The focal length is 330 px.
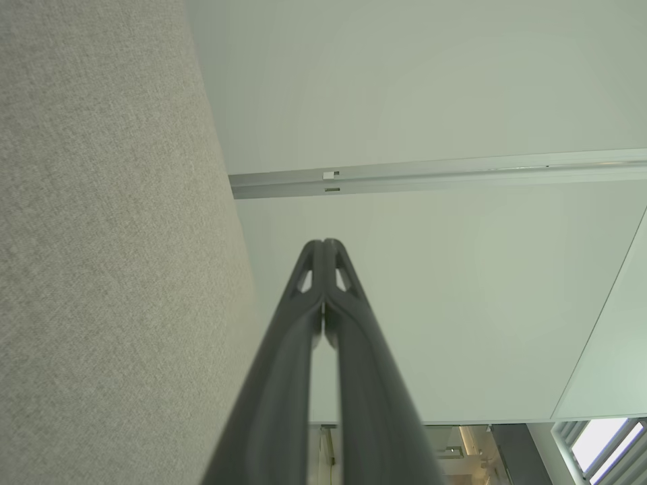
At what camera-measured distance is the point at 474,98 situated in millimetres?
620

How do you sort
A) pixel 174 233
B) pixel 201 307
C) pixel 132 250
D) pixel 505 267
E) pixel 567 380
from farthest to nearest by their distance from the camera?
pixel 567 380 > pixel 505 267 > pixel 201 307 > pixel 174 233 > pixel 132 250

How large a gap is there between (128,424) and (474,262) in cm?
81.3

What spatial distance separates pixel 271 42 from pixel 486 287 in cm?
77.6

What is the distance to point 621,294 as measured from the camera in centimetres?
86.9

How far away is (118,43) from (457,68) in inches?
22.67

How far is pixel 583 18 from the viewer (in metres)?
0.539

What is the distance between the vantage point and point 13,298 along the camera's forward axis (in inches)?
5.39

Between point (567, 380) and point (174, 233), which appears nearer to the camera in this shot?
point (174, 233)

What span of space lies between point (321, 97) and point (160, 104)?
0.443 meters

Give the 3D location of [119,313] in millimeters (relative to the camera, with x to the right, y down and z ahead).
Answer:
(-128, 45, 202)

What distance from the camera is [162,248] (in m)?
0.249

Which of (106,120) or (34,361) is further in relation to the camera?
(106,120)

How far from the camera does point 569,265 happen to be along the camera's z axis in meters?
0.823

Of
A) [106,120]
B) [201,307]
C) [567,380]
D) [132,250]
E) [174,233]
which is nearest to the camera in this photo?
[106,120]

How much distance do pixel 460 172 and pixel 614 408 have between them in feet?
3.610

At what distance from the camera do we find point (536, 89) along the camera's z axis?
608 mm

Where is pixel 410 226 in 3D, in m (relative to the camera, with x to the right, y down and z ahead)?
(0.211, -0.040, 0.799)

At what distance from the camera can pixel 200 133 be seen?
1.088ft

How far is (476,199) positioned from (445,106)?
0.228 m

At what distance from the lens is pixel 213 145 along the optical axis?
1.205 feet

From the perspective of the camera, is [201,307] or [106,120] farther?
[201,307]

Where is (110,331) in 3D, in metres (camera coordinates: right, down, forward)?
(-0.128, 0.054, 0.193)
